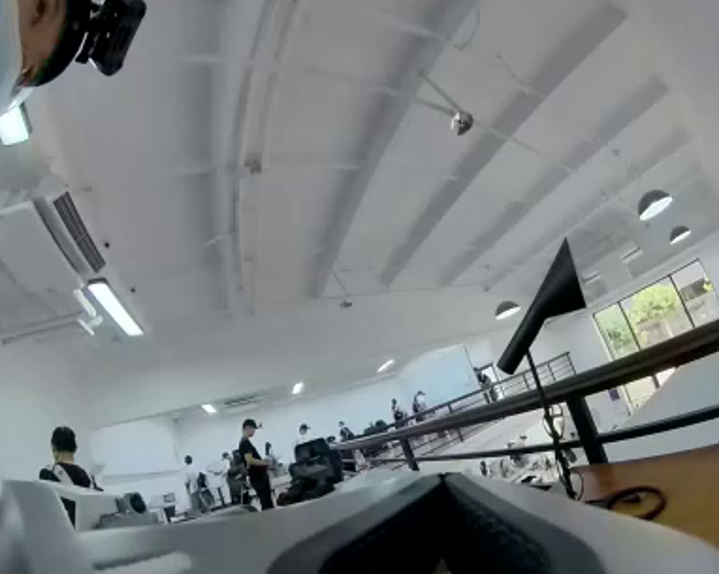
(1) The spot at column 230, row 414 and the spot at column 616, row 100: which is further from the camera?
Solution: The spot at column 230, row 414, by depth.
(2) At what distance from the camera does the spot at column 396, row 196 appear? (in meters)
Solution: Around 4.03m.
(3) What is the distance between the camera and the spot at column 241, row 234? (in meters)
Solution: Approximately 3.45m.
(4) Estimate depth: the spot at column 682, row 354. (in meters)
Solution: Roughly 0.45m from the viewpoint.
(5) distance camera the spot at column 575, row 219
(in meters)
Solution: The depth is 4.63m.
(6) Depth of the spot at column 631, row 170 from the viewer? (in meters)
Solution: Estimated at 3.45m.
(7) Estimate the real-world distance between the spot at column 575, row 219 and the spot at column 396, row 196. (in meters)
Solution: It's about 3.72m.
